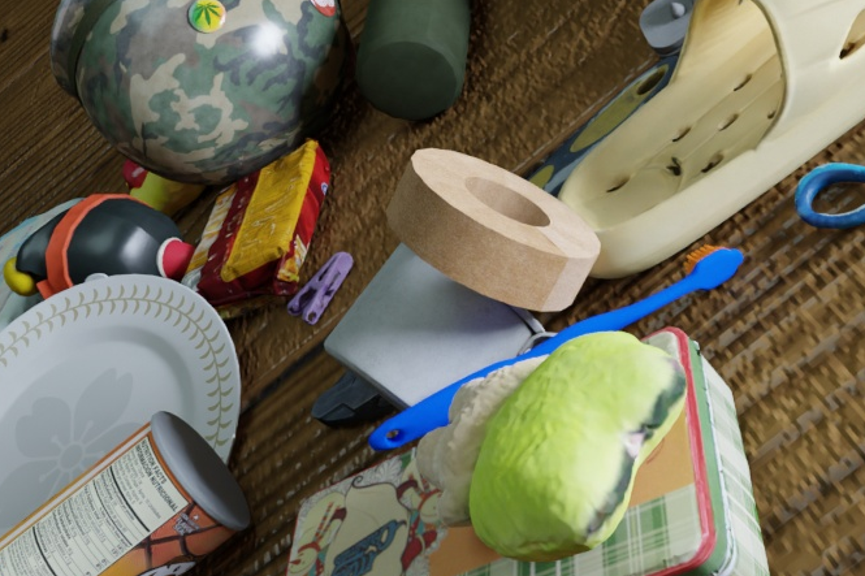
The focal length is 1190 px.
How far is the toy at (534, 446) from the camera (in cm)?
43.5
